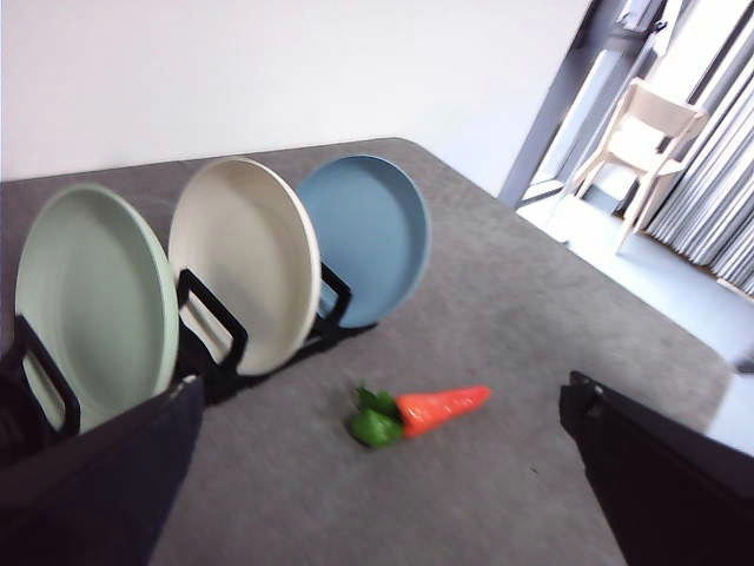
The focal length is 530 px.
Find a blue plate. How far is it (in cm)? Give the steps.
Pixel: (368, 211)
Edge pixels: (348, 157), (397, 306)
Size in the image = √((397 − 348)² + (306 − 157)²) = 157 px
Physical size ≈ 18.7 cm
Depth = focal length × physical size / size in the image = 530 × 18.7 / 157 = 63.1 cm
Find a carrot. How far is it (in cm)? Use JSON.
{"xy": [425, 412], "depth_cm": 53.4}
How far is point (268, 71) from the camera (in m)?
0.83
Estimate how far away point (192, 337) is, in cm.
53.4
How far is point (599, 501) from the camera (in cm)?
6.6
